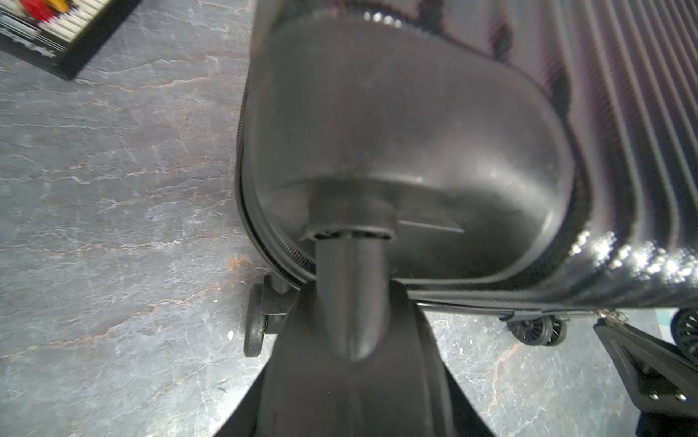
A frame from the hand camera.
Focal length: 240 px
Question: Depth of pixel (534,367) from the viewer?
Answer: 34.2 cm

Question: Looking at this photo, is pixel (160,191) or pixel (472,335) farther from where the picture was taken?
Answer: pixel (472,335)

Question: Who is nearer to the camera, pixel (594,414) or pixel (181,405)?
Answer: pixel (181,405)

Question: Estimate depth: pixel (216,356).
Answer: 20.6 cm

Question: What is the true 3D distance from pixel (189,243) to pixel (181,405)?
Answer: 12.0 cm

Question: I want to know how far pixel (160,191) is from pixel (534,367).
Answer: 49.6 cm

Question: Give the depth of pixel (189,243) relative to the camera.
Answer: 21.4 cm

